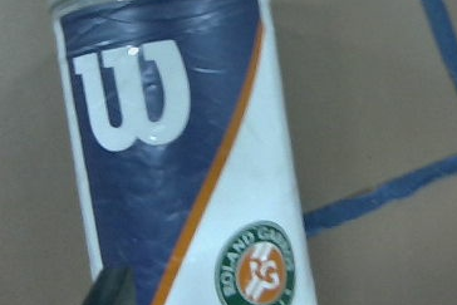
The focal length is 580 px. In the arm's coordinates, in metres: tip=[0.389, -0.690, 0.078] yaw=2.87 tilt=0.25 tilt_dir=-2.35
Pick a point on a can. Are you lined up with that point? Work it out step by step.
Can: at (178, 181)
Spot straight below the gripper: (292, 259)
Error right in the image ≈ -0.035 m
Error up in the image ≈ 0.026 m
Image right, in the arm's axes = (cos(yaw), sin(yaw)) = (cos(2.87), sin(2.87)) = (-0.963, 0.268)
Image up, in the arm's axes = (-sin(yaw), cos(yaw)) = (-0.268, -0.963)
Move = error right * image right + error up * image up = -0.035 * (-0.963, 0.268) + 0.026 * (-0.268, -0.963) = (0.027, -0.034) m
New position = tip + move = (0.389, -0.690) + (0.027, -0.034) = (0.416, -0.724) m
Distance to move = sqrt(0.027^2 + (-0.034)^2) = 0.043 m
Lined up (within 0.02 m)? 0.043 >= 0.02, so no
